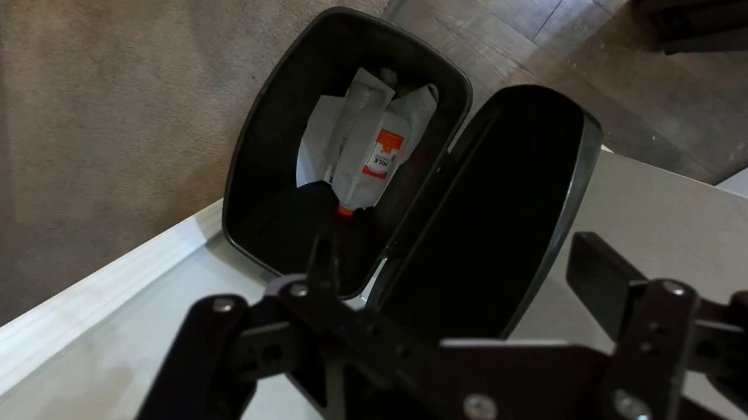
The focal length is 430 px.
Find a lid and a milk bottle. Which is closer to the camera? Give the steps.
Lid: pixel (485, 216), depth: about 49.3 cm
Milk bottle: pixel (374, 157), depth: about 90.5 cm
Comparison: 49.3 < 90.5
Closer to the camera: lid
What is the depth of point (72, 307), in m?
0.470
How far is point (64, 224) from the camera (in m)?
1.278
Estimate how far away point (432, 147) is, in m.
0.669
